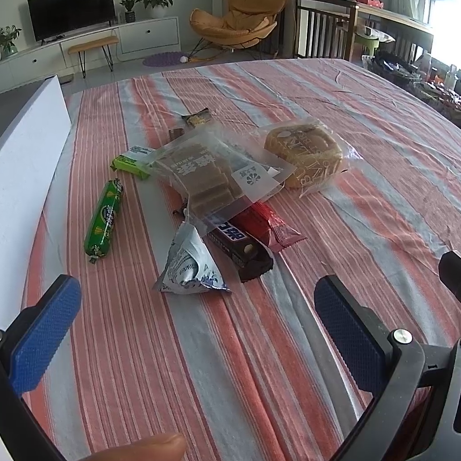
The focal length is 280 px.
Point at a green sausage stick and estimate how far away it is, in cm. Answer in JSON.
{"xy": [104, 220], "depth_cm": 24.6}
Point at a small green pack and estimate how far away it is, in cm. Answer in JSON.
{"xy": [131, 165], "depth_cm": 31.5}
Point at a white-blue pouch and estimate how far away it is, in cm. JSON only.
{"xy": [190, 264], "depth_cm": 18.1}
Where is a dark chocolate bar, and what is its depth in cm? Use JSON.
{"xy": [237, 246], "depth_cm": 22.0}
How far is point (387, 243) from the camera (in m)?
0.224
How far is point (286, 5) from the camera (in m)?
1.991
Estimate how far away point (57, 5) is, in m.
1.987
